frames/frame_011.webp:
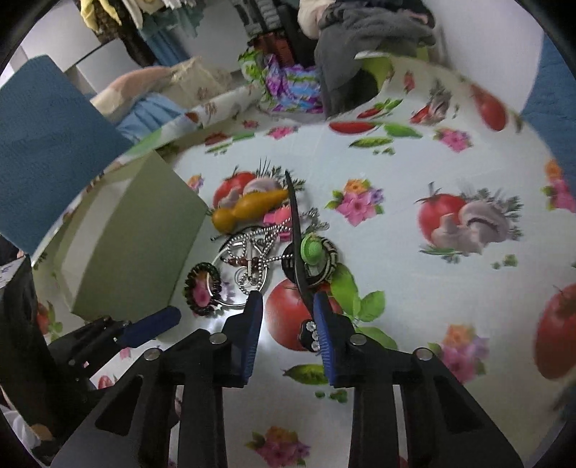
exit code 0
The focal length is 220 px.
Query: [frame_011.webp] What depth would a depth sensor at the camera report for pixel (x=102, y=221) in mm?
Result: 304 millimeters
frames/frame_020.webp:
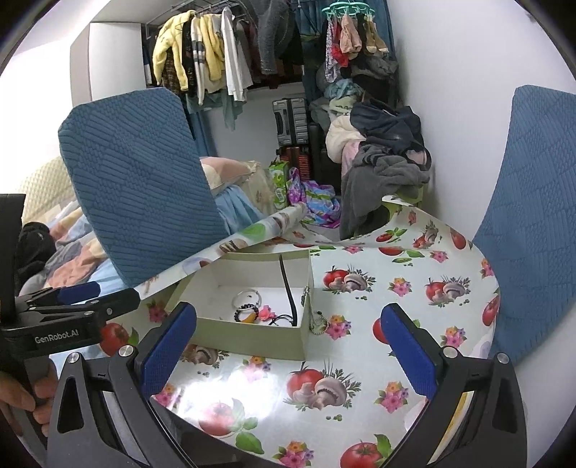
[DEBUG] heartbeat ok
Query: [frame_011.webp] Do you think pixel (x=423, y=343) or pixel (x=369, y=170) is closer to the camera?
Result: Pixel (x=423, y=343)
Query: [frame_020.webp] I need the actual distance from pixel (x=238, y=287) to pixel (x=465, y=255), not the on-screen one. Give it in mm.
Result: 573 millimeters
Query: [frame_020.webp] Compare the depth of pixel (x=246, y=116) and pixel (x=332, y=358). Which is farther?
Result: Pixel (x=246, y=116)
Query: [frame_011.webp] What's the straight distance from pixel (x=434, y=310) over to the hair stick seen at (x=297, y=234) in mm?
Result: 136 millimeters
